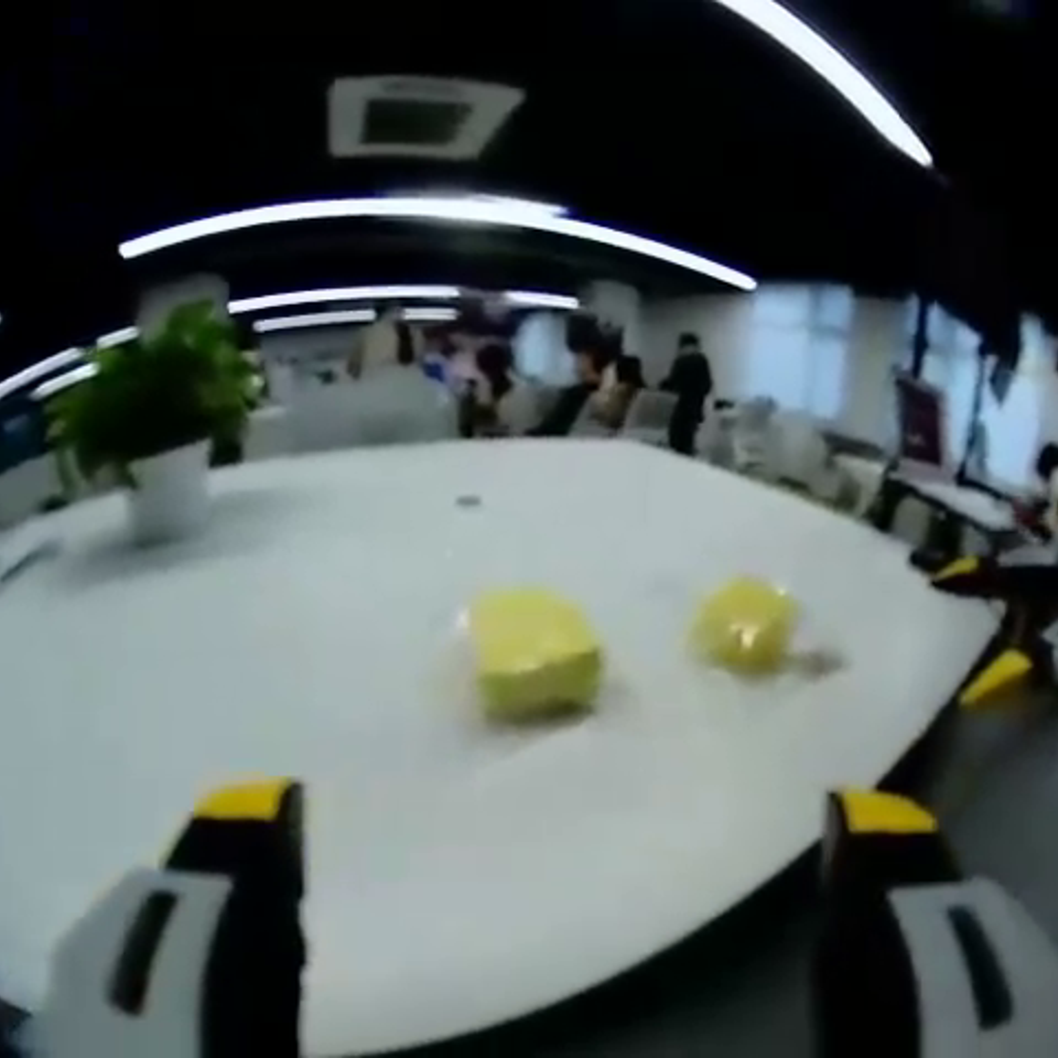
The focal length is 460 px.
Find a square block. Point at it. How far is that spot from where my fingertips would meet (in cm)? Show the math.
Where the fingertips would meet: at (557, 752), depth ≈ 12.4 cm
Square block: at (534, 653), depth ≈ 25.7 cm
Ahead = object depth − fingertip depth = 25.7 − 12.4 = 13.3 cm
Right of the fingertips ≈ -1.5 cm
Down from the fingertips ≈ -0.6 cm
Total distance = √(ahead² + right² + down²) = √(13.3² + (-1.5)² + (-0.6)²) = 13.4 cm
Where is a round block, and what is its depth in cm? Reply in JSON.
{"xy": [743, 624], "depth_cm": 31.7}
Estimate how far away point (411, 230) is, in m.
3.721
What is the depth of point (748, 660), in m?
0.323
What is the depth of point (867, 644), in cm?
36.2
